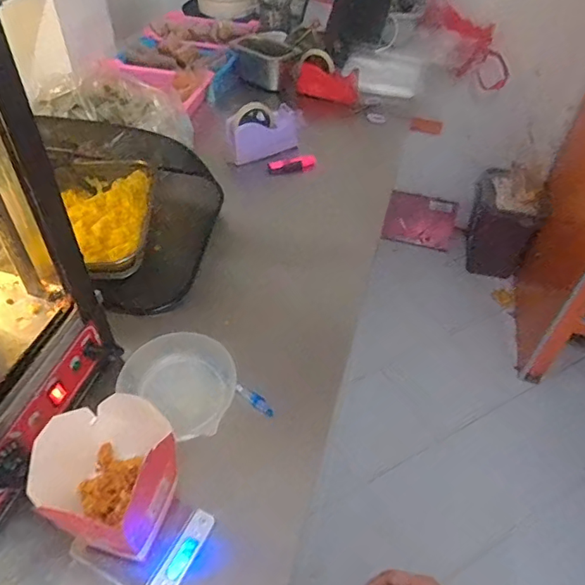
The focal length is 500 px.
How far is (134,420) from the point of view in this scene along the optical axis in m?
0.487

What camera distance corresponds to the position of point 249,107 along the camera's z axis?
89.2cm

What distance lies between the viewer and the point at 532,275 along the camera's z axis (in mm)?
1349

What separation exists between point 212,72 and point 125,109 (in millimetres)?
202

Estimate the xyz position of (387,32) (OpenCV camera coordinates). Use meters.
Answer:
(0.212, -0.577, 1.118)

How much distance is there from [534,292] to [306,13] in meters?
0.947

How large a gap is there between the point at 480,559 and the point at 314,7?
1.245 m

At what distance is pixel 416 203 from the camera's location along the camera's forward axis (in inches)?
54.94

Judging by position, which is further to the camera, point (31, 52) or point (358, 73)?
point (358, 73)

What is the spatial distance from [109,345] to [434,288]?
0.800m

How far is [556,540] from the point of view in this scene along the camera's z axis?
84.4cm

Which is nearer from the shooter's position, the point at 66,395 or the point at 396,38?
the point at 66,395

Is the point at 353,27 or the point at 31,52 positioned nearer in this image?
the point at 31,52

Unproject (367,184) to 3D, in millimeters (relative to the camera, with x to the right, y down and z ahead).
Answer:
(165, -238, 1108)

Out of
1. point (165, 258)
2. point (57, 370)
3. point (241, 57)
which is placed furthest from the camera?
point (241, 57)

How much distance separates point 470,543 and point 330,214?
0.648 metres

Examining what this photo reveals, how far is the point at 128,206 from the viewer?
808 millimetres

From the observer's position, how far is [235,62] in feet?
3.441

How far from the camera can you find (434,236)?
1.418 m

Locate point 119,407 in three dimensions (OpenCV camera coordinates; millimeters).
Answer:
(-166, 110, 484)

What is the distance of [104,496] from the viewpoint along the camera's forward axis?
48.4cm

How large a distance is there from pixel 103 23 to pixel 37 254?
28.35 inches

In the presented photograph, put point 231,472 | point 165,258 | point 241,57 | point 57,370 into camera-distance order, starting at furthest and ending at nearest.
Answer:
point 241,57
point 231,472
point 165,258
point 57,370
